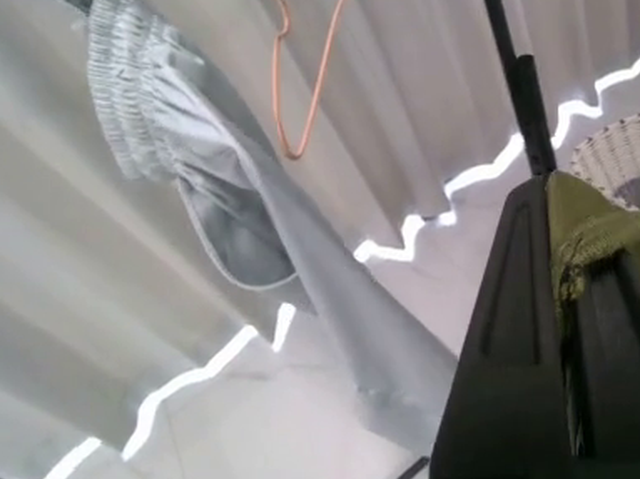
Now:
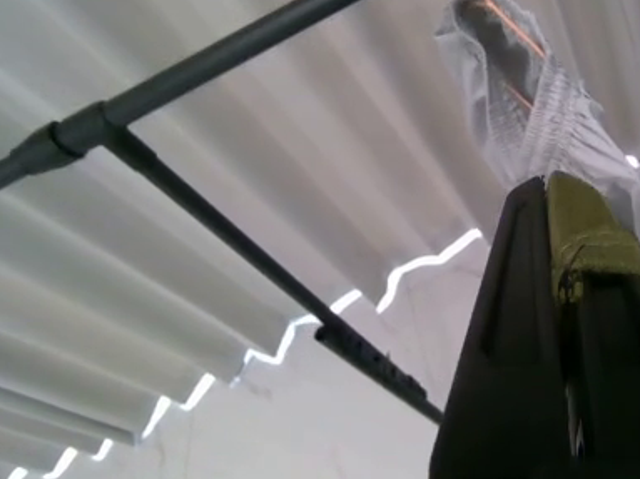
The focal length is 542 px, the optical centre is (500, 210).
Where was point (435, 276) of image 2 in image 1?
[203, 391]
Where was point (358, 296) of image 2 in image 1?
[95, 444]
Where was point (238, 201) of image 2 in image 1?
out of view
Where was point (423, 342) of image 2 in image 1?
[188, 476]
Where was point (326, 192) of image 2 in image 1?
[19, 311]
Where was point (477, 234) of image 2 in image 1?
[252, 333]
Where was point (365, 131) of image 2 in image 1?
[65, 221]
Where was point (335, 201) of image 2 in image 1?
[35, 320]
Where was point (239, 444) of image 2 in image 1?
out of view
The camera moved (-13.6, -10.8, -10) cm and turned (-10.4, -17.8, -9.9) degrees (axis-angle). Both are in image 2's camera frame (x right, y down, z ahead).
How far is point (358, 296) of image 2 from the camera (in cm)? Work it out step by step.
In image 1: (95, 444)
Lens distortion: too large to triangulate
Depth by eye ≈ 167.3 cm
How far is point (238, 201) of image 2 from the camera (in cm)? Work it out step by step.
In image 1: out of view, so can't triangulate
Depth by eye ≈ 130.6 cm
